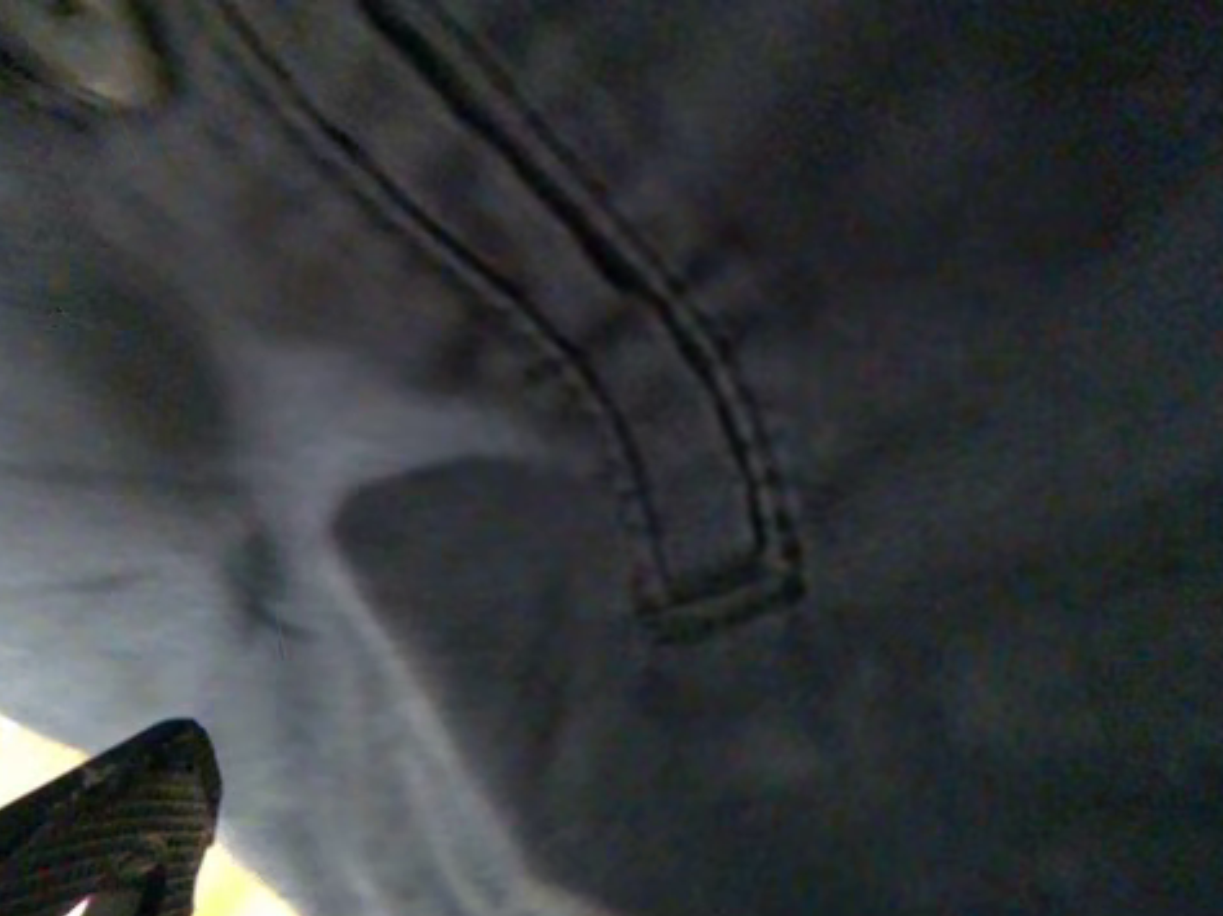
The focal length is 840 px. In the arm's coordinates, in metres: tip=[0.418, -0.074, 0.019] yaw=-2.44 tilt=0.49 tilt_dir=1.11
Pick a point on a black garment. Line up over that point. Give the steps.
Black garment: at (685, 416)
Spot straight below the gripper: (714, 571)
Error right in the image ≈ -0.008 m
Error up in the image ≈ 0.022 m
Image right, in the arm's axes = (cos(yaw), sin(yaw)) = (cos(-2.44), sin(-2.44)) = (-0.764, -0.645)
Image up, in the arm's axes = (-sin(yaw), cos(yaw)) = (0.645, -0.764)
Move = error right × image right + error up × image up = -0.008 × (-0.764, -0.645) + 0.022 × (0.645, -0.764) = (0.020, -0.012) m
Target = tip + move = (0.418, -0.074) + (0.020, -0.012) = (0.438, -0.086) m
Length of the move = √(0.020² + (-0.012)²) = 0.023 m
Lined up before moving (within 0.02 m)? 0.023 ≥ 0.02, so no
